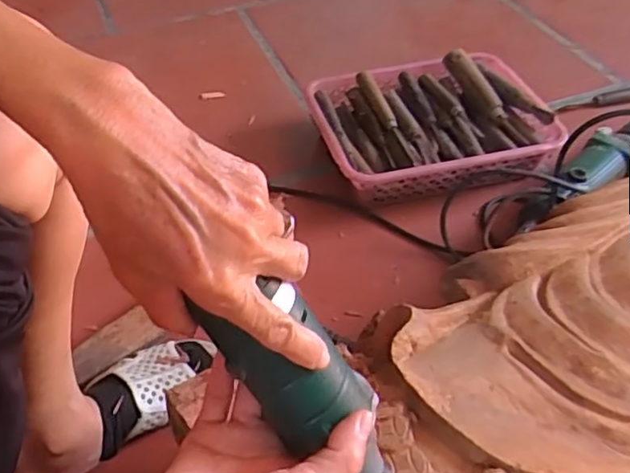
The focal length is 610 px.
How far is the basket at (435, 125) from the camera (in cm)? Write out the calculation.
Edge pixels: (326, 148), (543, 100)
True size ≈ 32.5 cm
Apparent size = √((543 − 326)² + (148 − 100)²) = 222 px
Depth = focal length × true size ÷ apparent size = 610 × 32.5 ÷ 222 = 89.3 cm
